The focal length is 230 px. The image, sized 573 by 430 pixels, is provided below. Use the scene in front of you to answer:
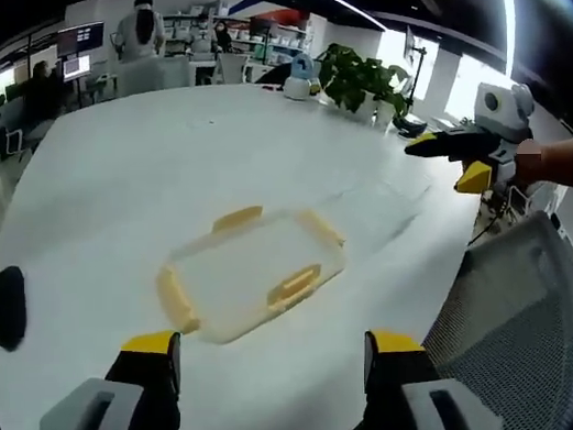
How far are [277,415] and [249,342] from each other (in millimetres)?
66

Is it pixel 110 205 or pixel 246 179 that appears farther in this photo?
pixel 246 179

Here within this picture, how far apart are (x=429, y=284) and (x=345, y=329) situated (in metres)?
0.145

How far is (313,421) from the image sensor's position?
12.2cm

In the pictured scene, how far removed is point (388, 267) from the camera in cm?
26.1

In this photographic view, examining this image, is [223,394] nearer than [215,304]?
Yes

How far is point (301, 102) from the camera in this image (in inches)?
34.59

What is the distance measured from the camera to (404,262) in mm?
273

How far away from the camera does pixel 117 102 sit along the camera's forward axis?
2.251 feet

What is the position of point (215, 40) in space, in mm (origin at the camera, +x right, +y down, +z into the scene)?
(-1350, -3399, 3408)

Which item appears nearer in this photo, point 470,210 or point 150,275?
point 150,275

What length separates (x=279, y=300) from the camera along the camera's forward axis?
0.189 meters

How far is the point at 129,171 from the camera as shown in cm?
32.2

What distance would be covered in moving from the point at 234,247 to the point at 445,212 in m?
0.431

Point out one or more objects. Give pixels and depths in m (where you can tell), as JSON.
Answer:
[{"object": "white table", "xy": [133, 168], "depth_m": 0.328}, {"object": "potted plant", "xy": [365, 80], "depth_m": 0.694}, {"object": "clear plastic container", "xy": [252, 279]}]

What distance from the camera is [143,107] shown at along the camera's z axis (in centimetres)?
62.5

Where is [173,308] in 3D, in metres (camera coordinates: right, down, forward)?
(-0.099, 0.081, 0.174)

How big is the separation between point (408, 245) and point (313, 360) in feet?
0.720
